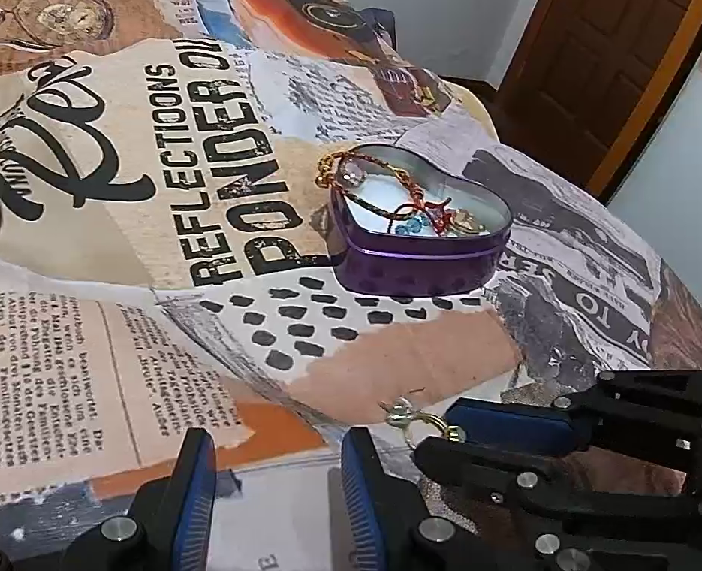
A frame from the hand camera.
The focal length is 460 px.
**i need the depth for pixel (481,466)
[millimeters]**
About 145 mm.

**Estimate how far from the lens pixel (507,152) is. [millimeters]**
About 373 mm.

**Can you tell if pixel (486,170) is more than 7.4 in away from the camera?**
Yes.

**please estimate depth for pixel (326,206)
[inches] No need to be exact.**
About 10 in.

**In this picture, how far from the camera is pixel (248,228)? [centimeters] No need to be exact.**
About 24 cm.

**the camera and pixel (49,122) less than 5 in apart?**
No.

